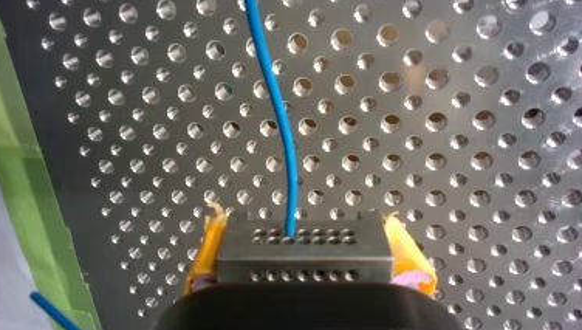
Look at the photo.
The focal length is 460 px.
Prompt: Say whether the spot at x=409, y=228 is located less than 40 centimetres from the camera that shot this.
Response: Yes.

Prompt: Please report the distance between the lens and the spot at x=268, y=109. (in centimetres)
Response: 22.9 centimetres.

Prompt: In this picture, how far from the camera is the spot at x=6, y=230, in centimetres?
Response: 31.3 centimetres.

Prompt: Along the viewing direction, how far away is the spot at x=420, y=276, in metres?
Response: 0.111 metres.

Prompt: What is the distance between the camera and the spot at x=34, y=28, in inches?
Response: 9.4 inches.

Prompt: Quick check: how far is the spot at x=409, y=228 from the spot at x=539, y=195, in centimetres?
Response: 6.2 centimetres.

